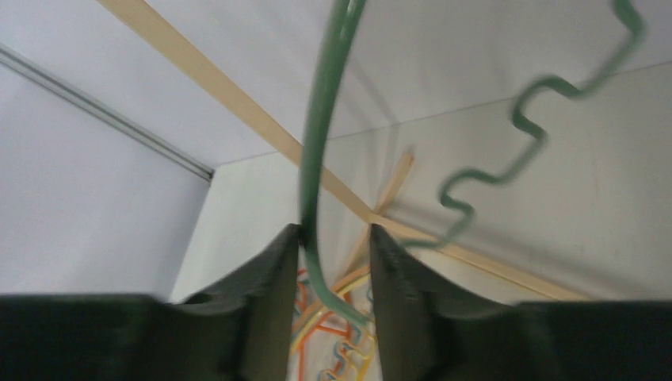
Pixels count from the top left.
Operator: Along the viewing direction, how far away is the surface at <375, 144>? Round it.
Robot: 69 cm
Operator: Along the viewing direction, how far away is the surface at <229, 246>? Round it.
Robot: 80 cm
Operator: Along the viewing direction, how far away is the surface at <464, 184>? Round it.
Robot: 54 cm
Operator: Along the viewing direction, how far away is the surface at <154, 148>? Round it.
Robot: 92 cm
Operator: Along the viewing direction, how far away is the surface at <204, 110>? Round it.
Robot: 76 cm
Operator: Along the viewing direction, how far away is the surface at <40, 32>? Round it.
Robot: 62 cm
